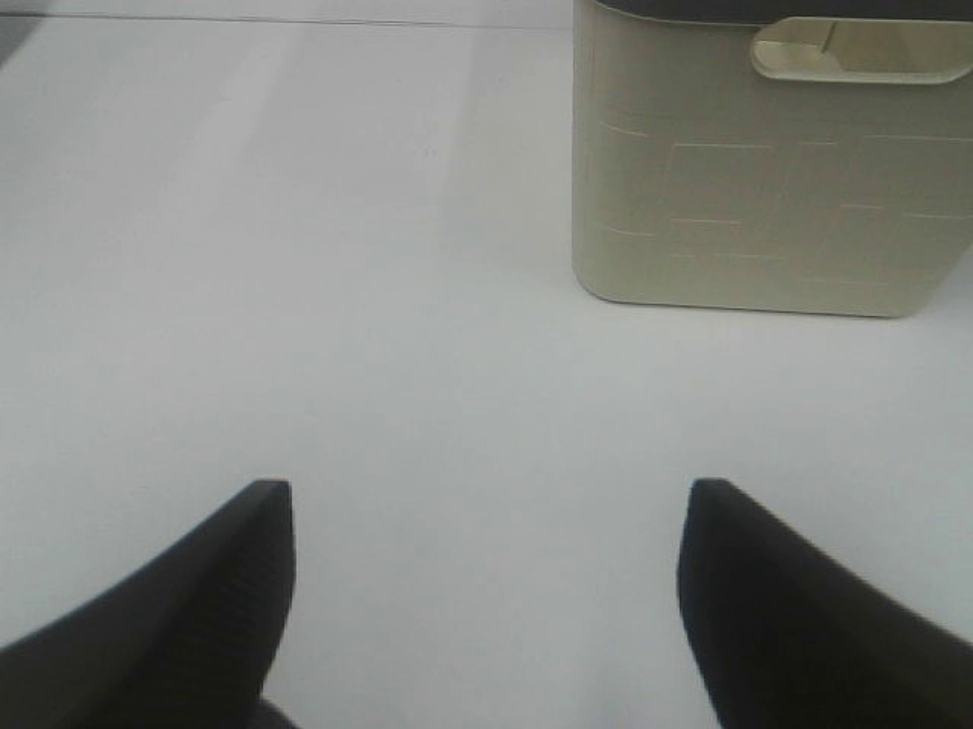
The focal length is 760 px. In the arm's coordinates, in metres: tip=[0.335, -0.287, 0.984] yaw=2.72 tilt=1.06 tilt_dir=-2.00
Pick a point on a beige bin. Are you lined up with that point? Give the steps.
Beige bin: at (766, 184)
Spot straight below the gripper: below the picture
Offset right in the picture ≈ 0.144 m
Offset up in the picture ≈ 0.241 m
Picture right, in the arm's axes = (cos(yaw), sin(yaw)) = (cos(2.72), sin(2.72)) = (-0.912, 0.409)
Picture up, in the arm's axes = (-sin(yaw), cos(yaw)) = (-0.409, -0.912)
Move = offset right × picture right + offset up × picture up = 0.144 × (-0.912, 0.409) + 0.241 × (-0.409, -0.912) = (-0.230, -0.161) m
Goal = tip + move = (0.335, -0.287) + (-0.230, -0.161) = (0.105, -0.448) m
Length of the move = √((-0.230)² + (-0.161)²) = 0.281 m
Lined up (within 0.02 m)? 0.281 ≥ 0.02, so no
